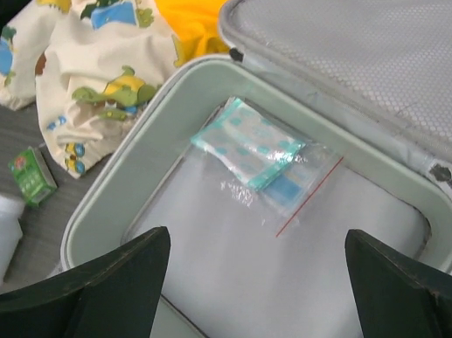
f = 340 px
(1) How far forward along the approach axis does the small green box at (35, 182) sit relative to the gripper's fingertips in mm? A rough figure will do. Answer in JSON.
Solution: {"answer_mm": 174}
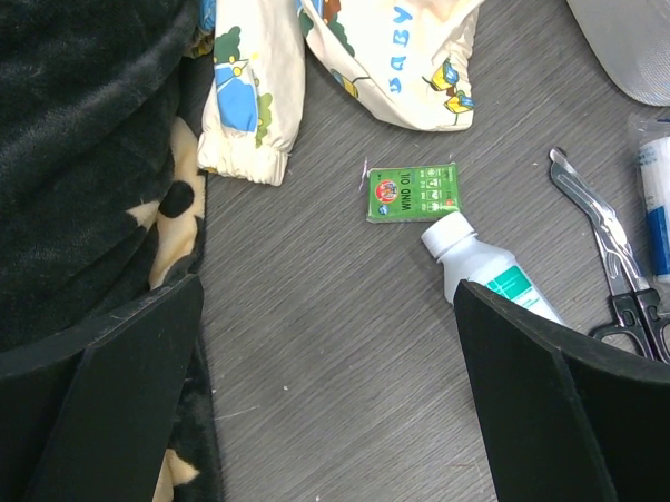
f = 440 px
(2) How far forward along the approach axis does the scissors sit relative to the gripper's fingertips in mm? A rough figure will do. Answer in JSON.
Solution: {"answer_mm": 38}
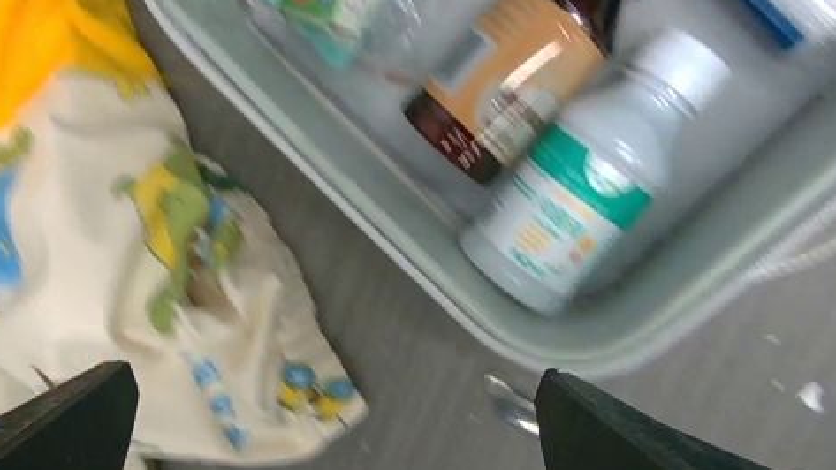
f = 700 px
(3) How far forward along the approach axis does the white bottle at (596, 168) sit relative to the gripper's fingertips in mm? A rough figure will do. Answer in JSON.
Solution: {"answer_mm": 95}
